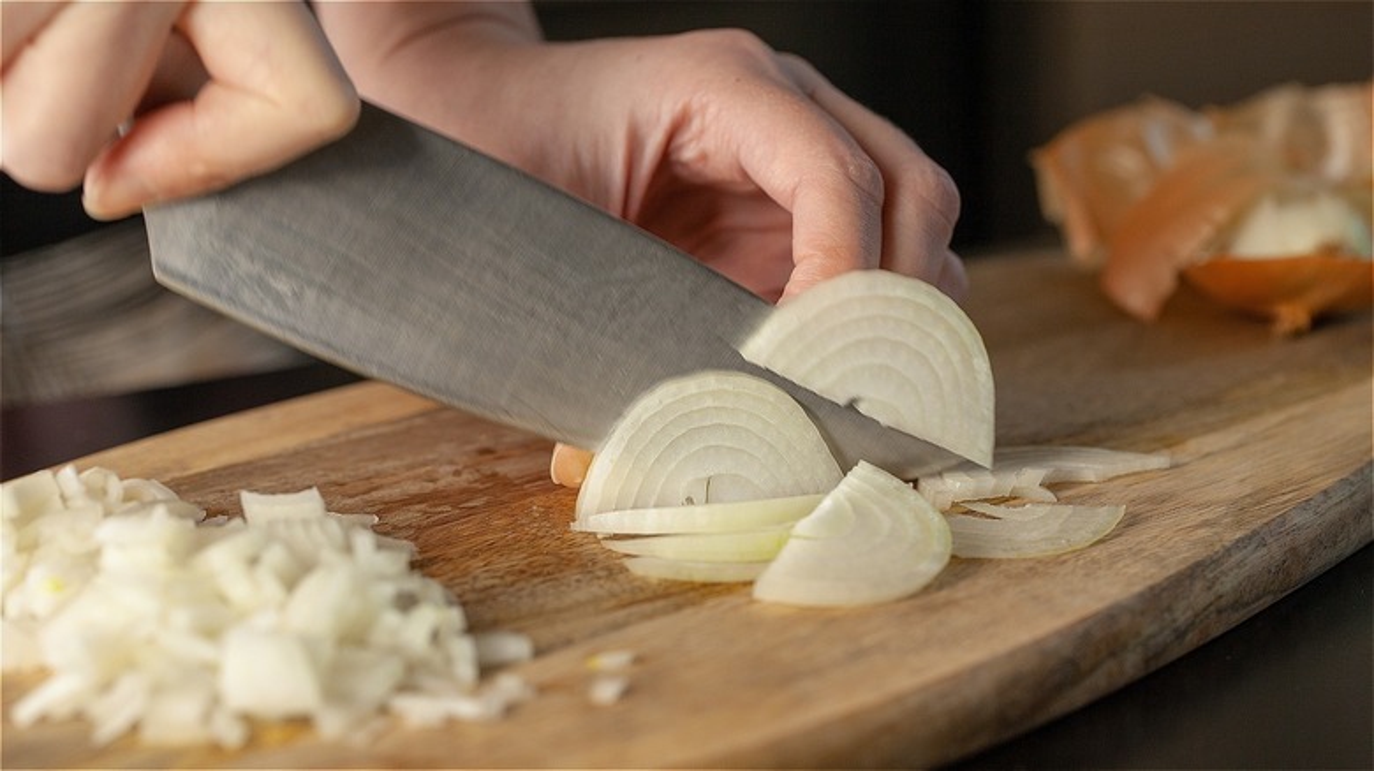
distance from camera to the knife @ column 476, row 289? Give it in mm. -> Somewhere near 441 mm.
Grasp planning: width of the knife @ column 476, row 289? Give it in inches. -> That'd be about 1.9 in.
